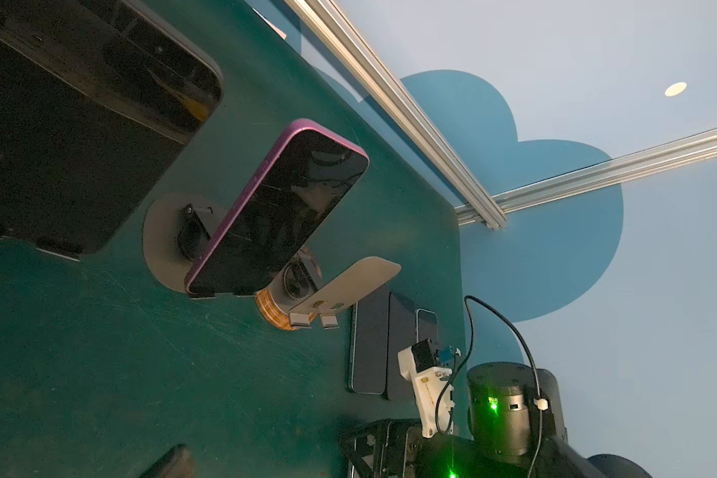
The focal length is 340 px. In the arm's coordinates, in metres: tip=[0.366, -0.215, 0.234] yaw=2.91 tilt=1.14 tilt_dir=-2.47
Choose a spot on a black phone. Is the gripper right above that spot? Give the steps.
Black phone: pixel (63, 101)
Where the gripper would land: (84, 420)
Error right in the picture ≈ -0.067 m
Error up in the picture ≈ 0.118 m
Picture right, in the arm's axes = (cos(yaw), sin(yaw)) = (cos(2.91), sin(2.91)) = (-0.973, 0.230)
Picture up, in the arm's axes = (-sin(yaw), cos(yaw)) = (-0.230, -0.973)
Move = error right × picture right + error up × picture up = -0.067 × (-0.973, 0.230) + 0.118 × (-0.230, -0.973) = (0.038, -0.130) m
Target = tip + move = (0.366, -0.215) + (0.038, -0.130) = (0.404, -0.345) m
Distance to move = √(0.038² + (-0.130)²) = 0.135 m
Lined up (within 0.02 m)? 0.135 ≥ 0.02, so no
